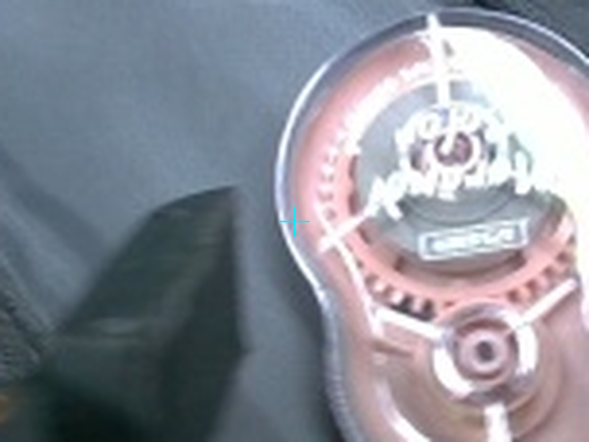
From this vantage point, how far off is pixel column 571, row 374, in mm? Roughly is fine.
111 mm.

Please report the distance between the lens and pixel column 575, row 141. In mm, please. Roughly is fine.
120 mm.

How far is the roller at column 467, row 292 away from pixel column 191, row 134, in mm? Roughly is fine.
55 mm.

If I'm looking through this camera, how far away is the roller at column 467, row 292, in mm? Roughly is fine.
118 mm.

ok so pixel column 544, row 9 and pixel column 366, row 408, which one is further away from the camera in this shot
Pixel column 544, row 9.

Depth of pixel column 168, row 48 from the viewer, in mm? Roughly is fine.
150 mm.

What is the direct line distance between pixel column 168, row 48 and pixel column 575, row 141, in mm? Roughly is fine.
72 mm.

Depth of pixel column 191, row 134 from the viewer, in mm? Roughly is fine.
144 mm.

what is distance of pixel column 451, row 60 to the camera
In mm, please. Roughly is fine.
127 mm.

